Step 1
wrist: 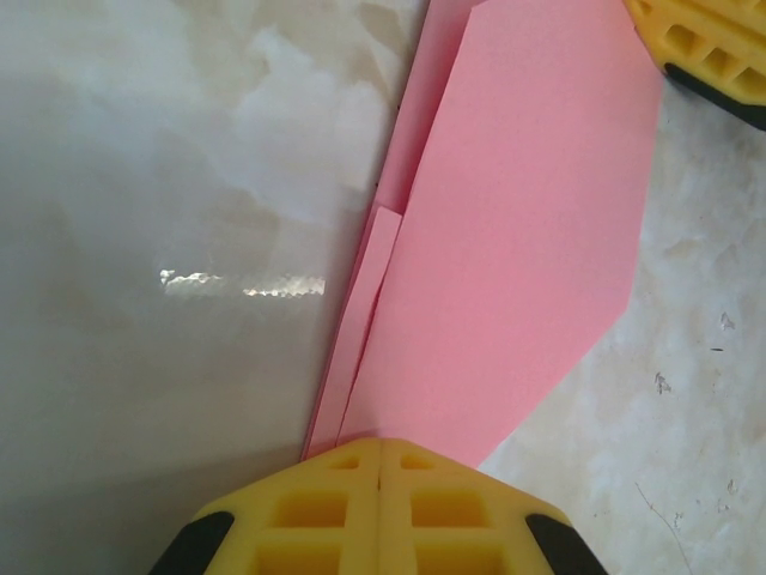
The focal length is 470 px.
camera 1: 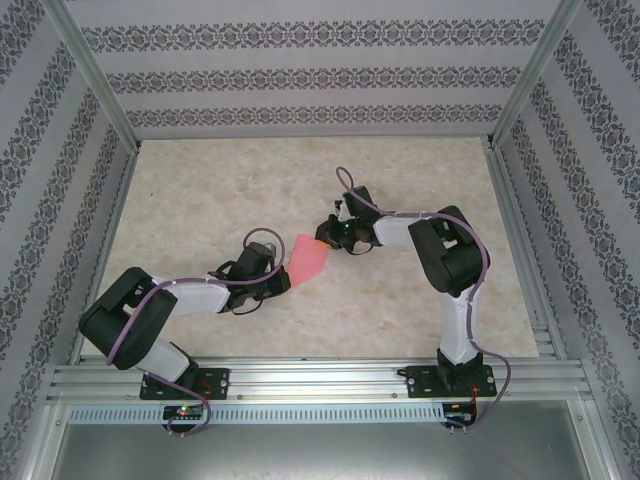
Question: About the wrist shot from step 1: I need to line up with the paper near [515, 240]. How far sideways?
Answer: right: 33 mm

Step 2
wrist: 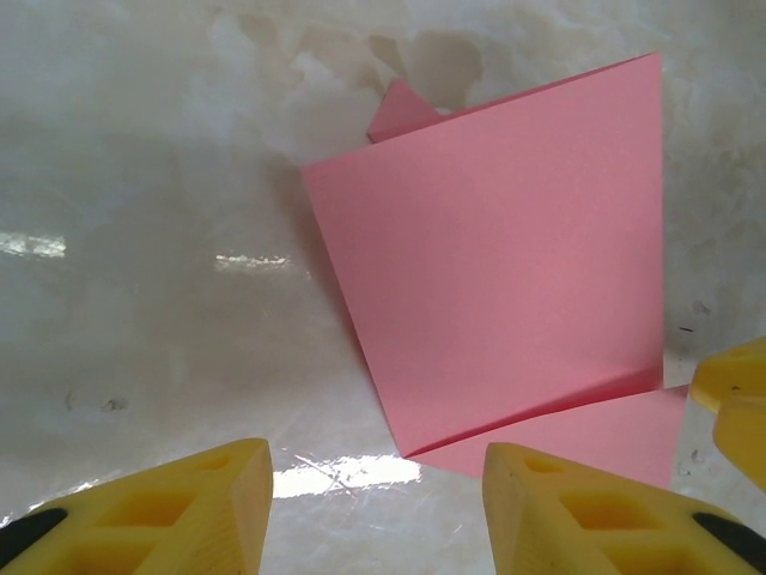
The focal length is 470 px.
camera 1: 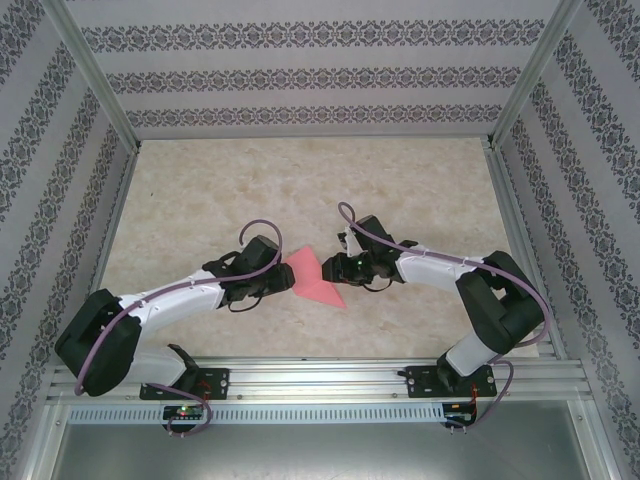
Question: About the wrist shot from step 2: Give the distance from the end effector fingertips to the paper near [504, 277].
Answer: ~70 mm

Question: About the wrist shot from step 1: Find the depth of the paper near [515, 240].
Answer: ~115 mm

